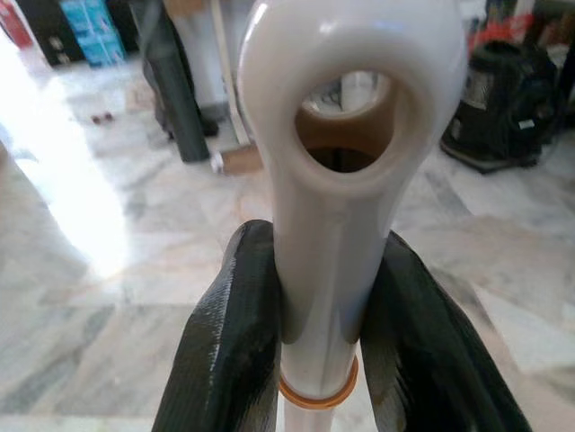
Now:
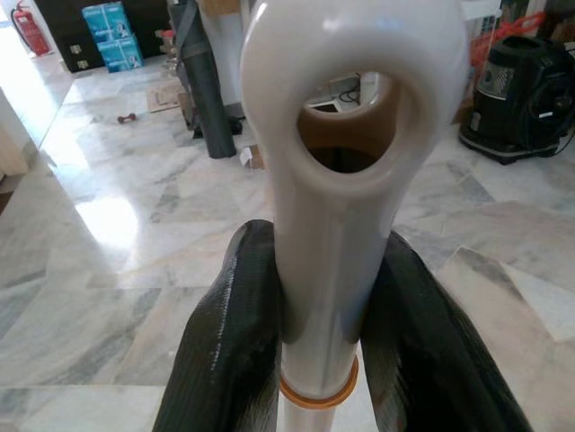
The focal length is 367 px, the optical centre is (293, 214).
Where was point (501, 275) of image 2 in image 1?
[472, 299]
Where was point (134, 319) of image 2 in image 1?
[83, 341]
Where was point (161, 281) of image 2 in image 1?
[116, 298]
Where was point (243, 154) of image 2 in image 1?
[214, 159]
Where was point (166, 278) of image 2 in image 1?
[122, 295]
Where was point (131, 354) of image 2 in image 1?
[75, 379]
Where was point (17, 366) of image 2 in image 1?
out of view
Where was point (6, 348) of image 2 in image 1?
out of view
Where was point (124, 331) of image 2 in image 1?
[71, 354]
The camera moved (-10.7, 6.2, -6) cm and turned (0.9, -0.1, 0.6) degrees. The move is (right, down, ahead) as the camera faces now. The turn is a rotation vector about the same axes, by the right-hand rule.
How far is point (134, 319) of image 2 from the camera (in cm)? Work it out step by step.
Match in image 1: (83, 341)
Lens distortion: small
With the camera's turn undone = (83, 341) rotated by (-0.9, 0.1, -0.6) degrees = (84, 350)
Shift in x = 84 - 134 = -50 px
Pixels from centre = 84 - 293 = -209 px
Depth = (focal length * move right - pixels from centre * move ahead) / shift = (367 * (-10.7) - (-209) * (-6)) / (-50) = (-3926.9 - 1254) / (-50) = -5180.9 / (-50) = 103.6 cm
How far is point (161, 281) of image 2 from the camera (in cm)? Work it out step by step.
Match in image 1: (116, 298)
Lens distortion: small
With the camera's turn undone = (116, 298) rotated by (-0.9, 0.1, -0.6) degrees = (117, 306)
Shift in x = 117 - 161 = -44 px
Pixels from centre = 117 - 293 = -176 px
Depth = (focal length * move right - pixels from centre * move ahead) / shift = (367 * (-10.7) - (-176) * (-6)) / (-44) = (-3926.9 - 1056) / (-44) = -4982.9 / (-44) = 113.2 cm
